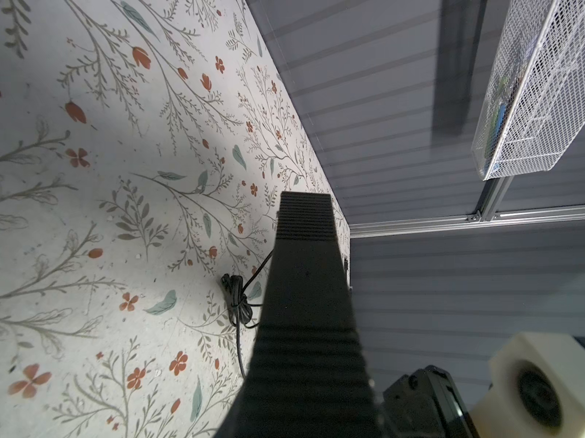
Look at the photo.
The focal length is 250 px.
(1) Please determine how far apart pixel (304, 172) and pixel (368, 162) are. Answer in centimeters. Round it. Return JSON.
Solution: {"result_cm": 24}
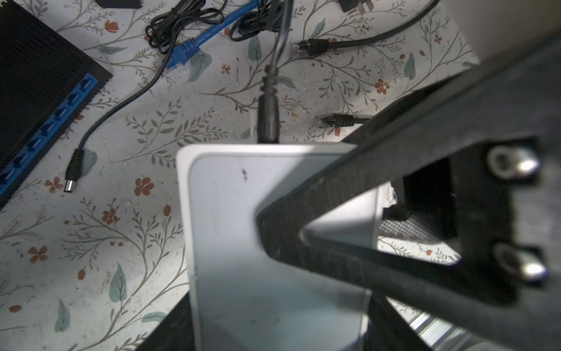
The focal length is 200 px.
(2) Please determine how far apart pixel (137, 182) and pixel (157, 240) are. Answer in centimeters. Round it. Return JSON.
Solution: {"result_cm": 5}
